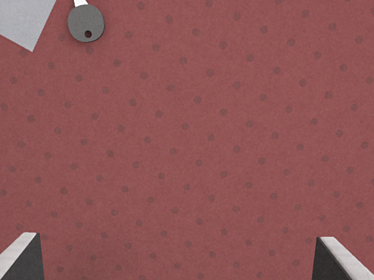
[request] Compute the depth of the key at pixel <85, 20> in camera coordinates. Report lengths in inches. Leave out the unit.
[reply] 6.9
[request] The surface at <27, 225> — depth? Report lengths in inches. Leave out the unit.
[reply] 7.9
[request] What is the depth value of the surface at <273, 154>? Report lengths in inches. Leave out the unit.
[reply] 7.8
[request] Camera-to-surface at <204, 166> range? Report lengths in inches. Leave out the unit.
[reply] 7.8
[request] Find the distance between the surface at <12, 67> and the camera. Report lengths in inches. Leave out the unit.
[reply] 7.1
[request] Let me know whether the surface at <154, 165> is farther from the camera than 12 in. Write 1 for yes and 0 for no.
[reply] 0
